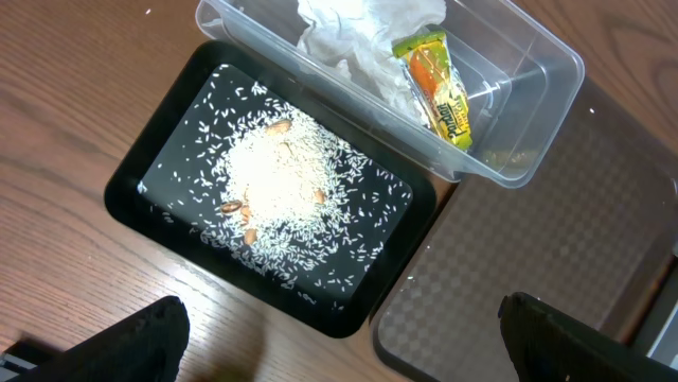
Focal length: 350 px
how far to the snack wrapper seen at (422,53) from the fingertips
Round it. Reply in plain English. Around 30 centimetres to the snack wrapper.
how far to the black tray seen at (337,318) from the fingertips
Round it. Reply in plain English. Around 30 centimetres to the black tray.
